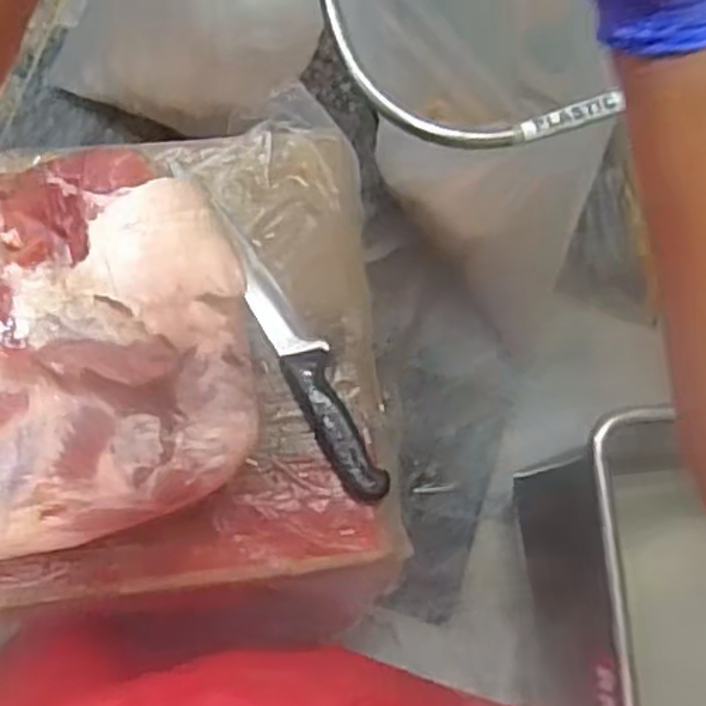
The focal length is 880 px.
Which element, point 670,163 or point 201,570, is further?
point 201,570

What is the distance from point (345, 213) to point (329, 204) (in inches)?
0.61

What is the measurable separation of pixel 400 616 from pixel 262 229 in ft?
2.911

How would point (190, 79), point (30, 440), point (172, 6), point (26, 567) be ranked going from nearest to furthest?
point (30, 440) → point (26, 567) → point (172, 6) → point (190, 79)

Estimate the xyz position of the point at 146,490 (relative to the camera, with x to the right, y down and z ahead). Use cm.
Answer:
(-13.9, 9.1, 58.1)

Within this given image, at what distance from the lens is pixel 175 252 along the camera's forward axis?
0.586 m

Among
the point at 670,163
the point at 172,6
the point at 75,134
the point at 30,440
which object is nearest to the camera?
the point at 670,163

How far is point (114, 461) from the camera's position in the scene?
1.881 ft

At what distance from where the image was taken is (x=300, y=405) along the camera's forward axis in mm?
720

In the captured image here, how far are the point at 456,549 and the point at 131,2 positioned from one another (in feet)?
3.188

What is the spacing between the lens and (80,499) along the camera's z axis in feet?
1.875

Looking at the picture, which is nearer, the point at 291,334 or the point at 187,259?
the point at 187,259

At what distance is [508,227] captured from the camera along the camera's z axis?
129.0cm

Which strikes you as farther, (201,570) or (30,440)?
(201,570)

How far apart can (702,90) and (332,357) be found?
0.432 metres

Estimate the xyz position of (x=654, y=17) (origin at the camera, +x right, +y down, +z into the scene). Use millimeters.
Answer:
(118, -133, 356)

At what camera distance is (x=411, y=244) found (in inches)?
63.20

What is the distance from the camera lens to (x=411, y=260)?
5.358 ft

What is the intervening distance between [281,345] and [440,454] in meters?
0.809

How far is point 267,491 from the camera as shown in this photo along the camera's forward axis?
71.2 centimetres

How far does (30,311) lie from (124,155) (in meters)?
0.132

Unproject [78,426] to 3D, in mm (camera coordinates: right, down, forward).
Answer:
(-183, 48, 568)

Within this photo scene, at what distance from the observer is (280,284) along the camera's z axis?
0.749 metres
